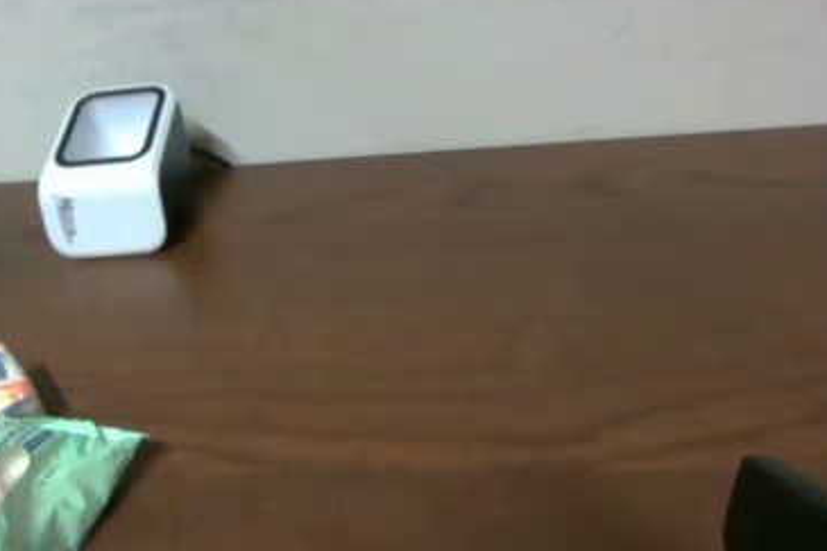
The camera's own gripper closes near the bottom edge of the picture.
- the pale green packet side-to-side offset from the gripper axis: 12.4 cm to the left
